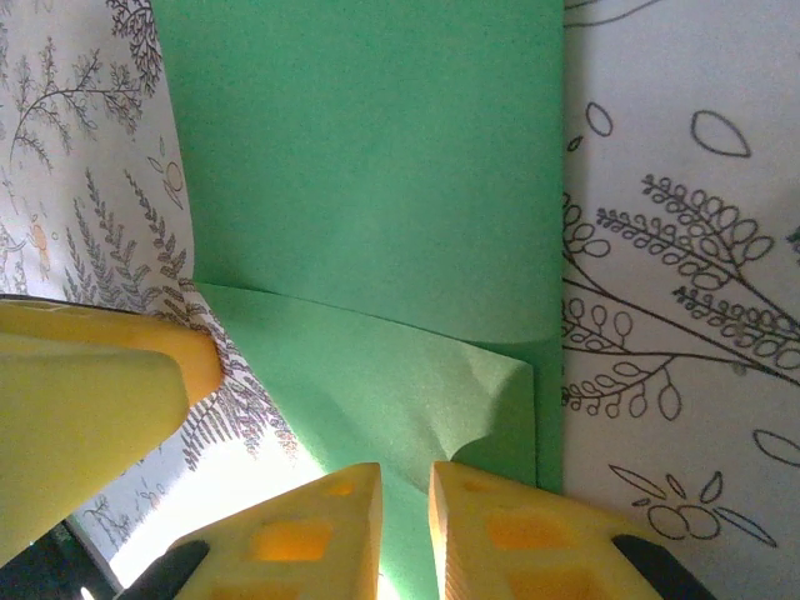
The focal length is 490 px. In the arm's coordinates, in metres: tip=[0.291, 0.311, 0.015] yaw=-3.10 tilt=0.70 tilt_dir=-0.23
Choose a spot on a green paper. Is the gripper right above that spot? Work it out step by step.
Green paper: at (368, 388)
Spot straight below the gripper: (419, 477)
Offset right in the picture ≈ -0.012 m
Offset up in the picture ≈ 0.017 m
Picture right, in the arm's axes = (cos(yaw), sin(yaw)) = (cos(-3.10), sin(-3.10)) = (-0.999, -0.042)
Picture up, in the arm's axes = (-sin(yaw), cos(yaw)) = (0.042, -0.999)
Move = offset right × picture right + offset up × picture up = -0.012 × (-0.999, -0.042) + 0.017 × (0.042, -0.999) = (0.013, -0.016) m
Target = tip + move = (0.291, 0.311) + (0.013, -0.016) = (0.304, 0.295) m
Distance to move = √(0.013² + (-0.016)²) = 0.021 m
Lined up (within 0.02 m)? 0.021 ≥ 0.02, so no
